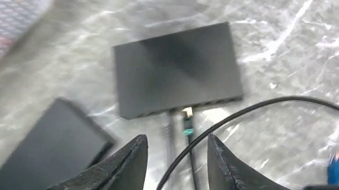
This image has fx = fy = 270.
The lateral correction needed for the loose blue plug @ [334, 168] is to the right.
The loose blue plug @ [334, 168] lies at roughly 29.5 centimetres from the camera.
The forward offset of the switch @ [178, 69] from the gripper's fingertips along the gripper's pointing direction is 17.4 centimetres.
